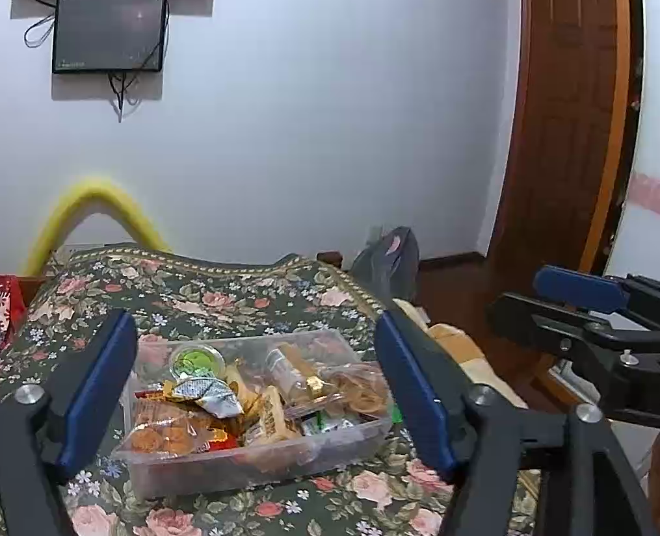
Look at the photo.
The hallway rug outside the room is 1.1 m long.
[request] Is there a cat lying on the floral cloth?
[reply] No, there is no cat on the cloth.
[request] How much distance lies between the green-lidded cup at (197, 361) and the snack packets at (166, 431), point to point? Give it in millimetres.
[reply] Somewhere around 125 millimetres.
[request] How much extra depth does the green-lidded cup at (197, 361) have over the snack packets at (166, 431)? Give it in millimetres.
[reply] Approximately 120 millimetres.
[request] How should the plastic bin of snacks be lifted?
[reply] Hold it firmly on both sides and keep it level so the snacks don't spill out.
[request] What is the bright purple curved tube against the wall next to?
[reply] The curved tube is yellow, not purple, and it is behind the table with the floral cloth.
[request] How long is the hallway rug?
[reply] The hallway rug is 1.1 m long.
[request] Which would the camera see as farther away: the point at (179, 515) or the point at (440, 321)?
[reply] The point at (440, 321), I'd say.
